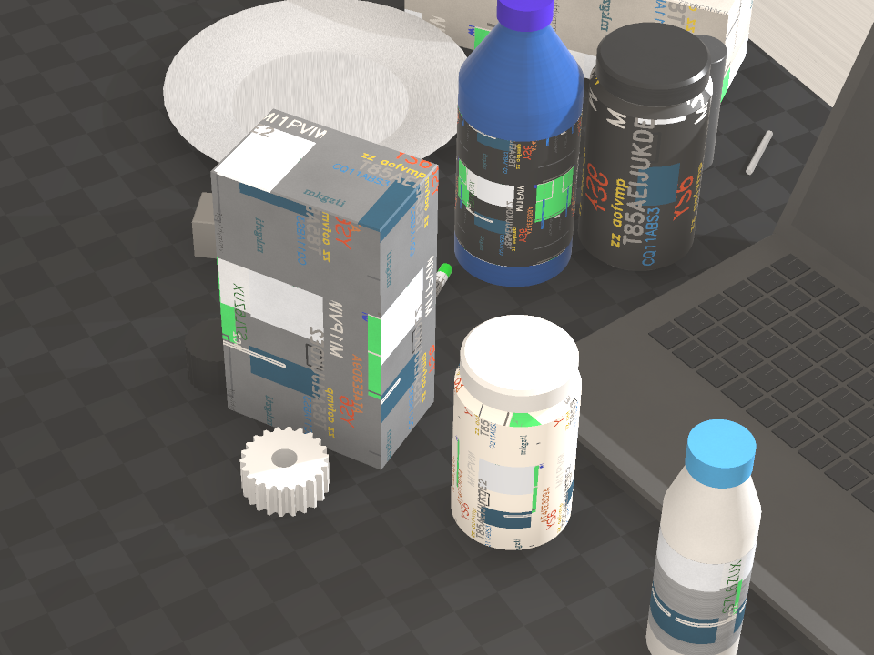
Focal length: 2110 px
Looking at the plate at (x=318, y=75) and the jar at (x=645, y=146), what sits nearer the lens is the jar.
In this image, the depth of the point at (x=844, y=56) is roughly 71.5 inches.
The camera is separated from the point at (x=584, y=524) by 42.2 inches.
Along the camera's viewing axis, the gear at (x=285, y=471) is 42.1 inches out.
The point at (x=502, y=224) sits 46.3 inches from the camera.
From where the picture was taken, the point at (x=511, y=468) is about 39.8 inches away.
